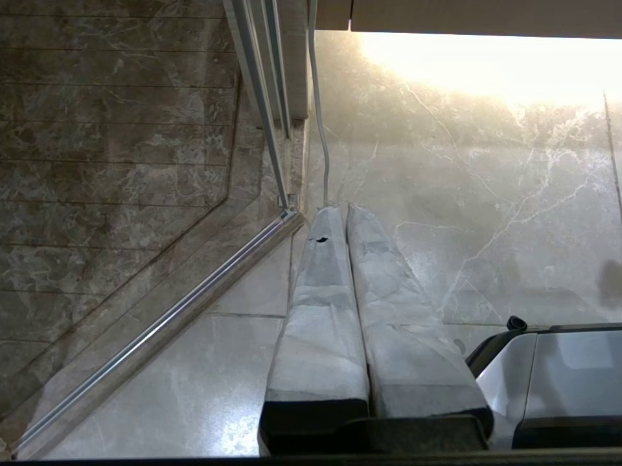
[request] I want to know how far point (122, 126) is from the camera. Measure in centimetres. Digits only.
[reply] 78.6
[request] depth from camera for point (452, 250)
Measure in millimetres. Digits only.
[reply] 735
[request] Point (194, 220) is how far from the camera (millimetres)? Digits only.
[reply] 732
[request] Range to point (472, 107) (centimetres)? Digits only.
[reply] 81.0
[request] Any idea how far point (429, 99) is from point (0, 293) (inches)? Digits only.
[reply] 32.8
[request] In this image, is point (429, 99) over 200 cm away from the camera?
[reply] no
